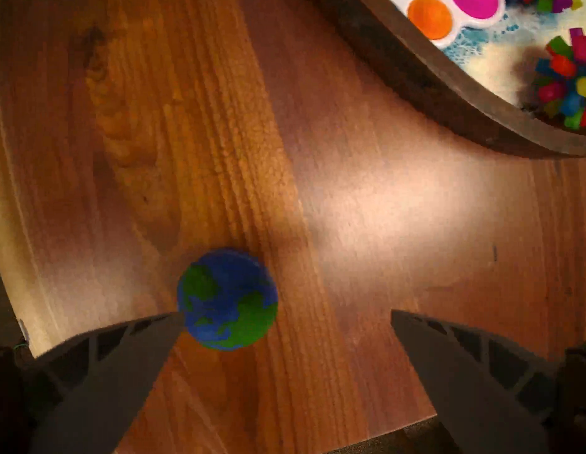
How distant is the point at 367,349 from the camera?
24.2 centimetres

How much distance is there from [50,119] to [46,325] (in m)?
0.17

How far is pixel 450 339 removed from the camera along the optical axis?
0.08 m

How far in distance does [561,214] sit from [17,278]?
1.549 ft

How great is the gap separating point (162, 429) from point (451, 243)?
0.29 m

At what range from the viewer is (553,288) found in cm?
24.5

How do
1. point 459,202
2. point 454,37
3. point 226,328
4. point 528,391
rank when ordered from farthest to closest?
point 459,202
point 454,37
point 226,328
point 528,391

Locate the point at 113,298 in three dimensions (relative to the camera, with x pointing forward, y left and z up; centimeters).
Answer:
(22.7, 14.2, -5.6)

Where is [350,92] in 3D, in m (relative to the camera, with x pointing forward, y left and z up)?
(0.218, -0.042, 0.098)

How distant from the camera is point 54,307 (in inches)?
8.87

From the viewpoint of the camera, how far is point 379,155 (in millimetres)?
225

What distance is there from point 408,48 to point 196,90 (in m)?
0.14

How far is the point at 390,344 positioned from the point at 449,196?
0.419 feet

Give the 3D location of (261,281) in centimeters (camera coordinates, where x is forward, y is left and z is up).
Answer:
(18.3, 1.9, -3.3)

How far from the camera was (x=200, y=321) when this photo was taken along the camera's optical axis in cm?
16.9

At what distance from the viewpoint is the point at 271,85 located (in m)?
0.21

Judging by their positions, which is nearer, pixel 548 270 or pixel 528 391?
pixel 528 391

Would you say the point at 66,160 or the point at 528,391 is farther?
the point at 66,160

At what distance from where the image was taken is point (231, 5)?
207mm

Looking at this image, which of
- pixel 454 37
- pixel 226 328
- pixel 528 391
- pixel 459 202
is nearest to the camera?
pixel 528 391

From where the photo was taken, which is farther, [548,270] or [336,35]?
[548,270]

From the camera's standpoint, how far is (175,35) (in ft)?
0.68

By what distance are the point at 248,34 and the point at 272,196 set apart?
0.12 metres
